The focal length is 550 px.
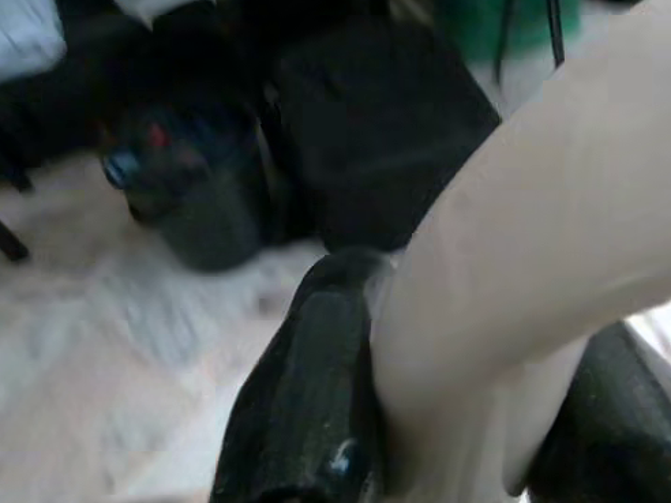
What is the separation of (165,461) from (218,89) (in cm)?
67.7

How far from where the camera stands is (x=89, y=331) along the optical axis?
1.030 m

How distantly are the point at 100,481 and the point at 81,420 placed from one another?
0.373ft

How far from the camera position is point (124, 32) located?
898 millimetres

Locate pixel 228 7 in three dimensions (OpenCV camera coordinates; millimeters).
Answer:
(-179, -410, 918)

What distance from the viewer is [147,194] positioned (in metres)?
0.892

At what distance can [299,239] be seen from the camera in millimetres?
1067

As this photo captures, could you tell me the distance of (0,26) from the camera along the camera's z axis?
841 mm

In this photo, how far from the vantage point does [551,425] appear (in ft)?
0.200

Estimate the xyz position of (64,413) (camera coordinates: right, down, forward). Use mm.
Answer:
(-456, 273, 935)

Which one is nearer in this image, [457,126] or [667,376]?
[667,376]

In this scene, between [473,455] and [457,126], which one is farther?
[457,126]

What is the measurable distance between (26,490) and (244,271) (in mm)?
496

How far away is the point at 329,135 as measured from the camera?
93.2 cm

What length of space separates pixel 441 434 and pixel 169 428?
0.915m

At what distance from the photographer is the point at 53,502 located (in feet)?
2.818

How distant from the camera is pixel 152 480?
851 mm

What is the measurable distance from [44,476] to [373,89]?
2.795 ft

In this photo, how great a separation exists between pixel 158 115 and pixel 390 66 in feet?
1.433

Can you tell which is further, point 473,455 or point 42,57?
point 42,57

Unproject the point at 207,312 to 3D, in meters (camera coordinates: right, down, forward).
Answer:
(-0.233, 0.111, 1.013)
